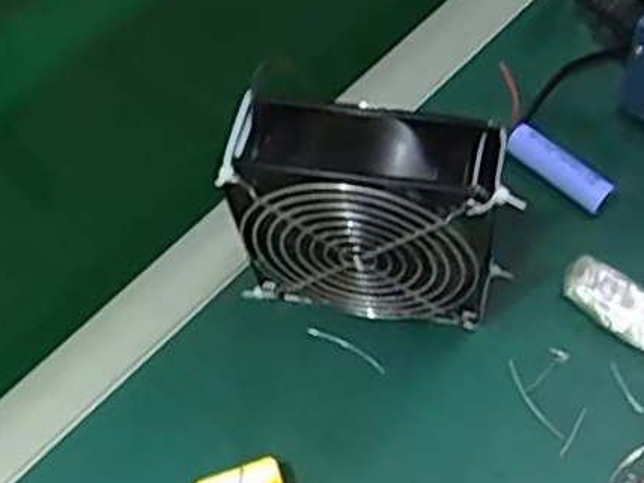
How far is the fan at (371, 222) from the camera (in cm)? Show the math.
Opposite edges: (220, 164), (525, 207)
Real size ~ 15.1 cm
Size in pixels = sqrt((525 - 220)**2 + (207 - 164)**2) = 308 px
Focal length ~ 900 px
Depth = focal length * real size / size in pixels = 900 * 15.1 / 308 = 44.1 cm
